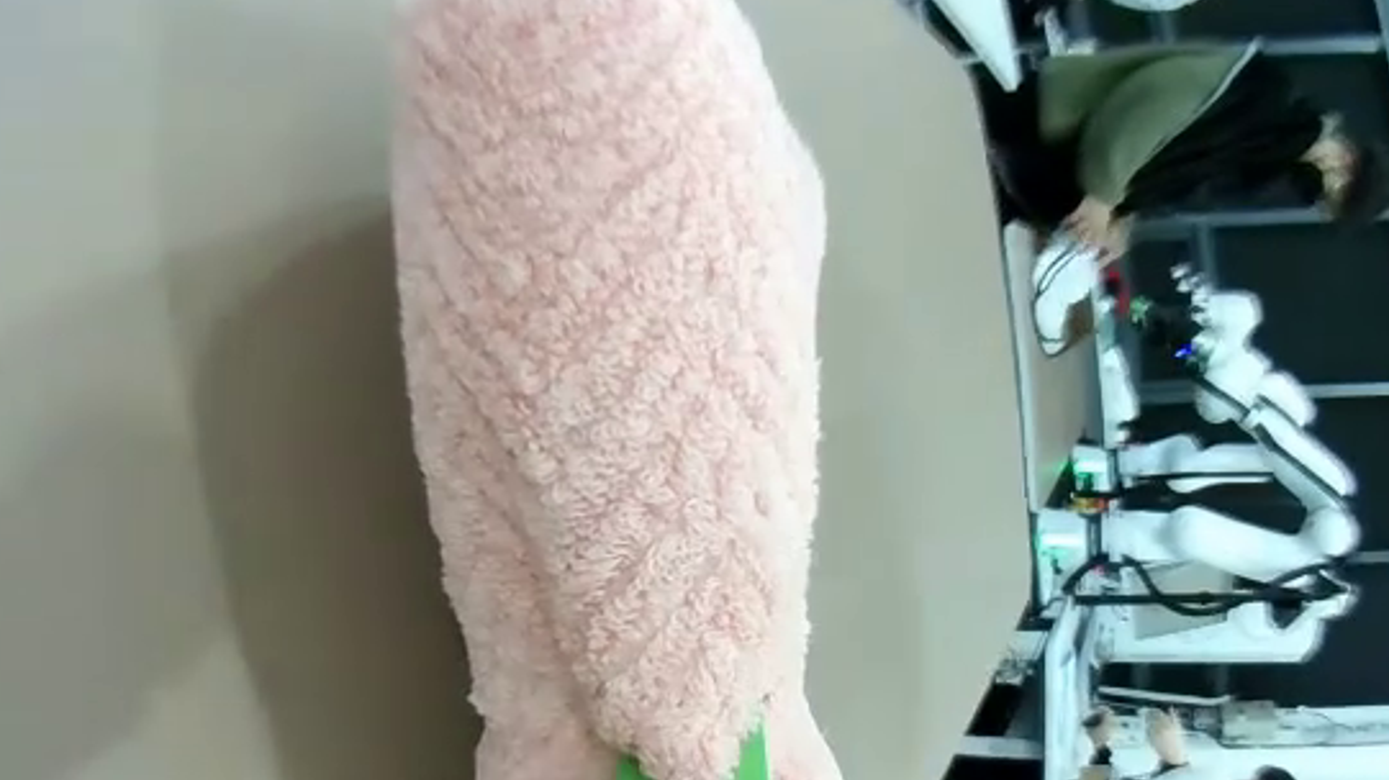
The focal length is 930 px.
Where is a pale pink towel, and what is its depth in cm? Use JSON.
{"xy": [609, 196], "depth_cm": 13.0}
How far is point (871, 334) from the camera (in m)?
0.540
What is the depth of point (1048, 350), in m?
2.145
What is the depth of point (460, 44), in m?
0.127
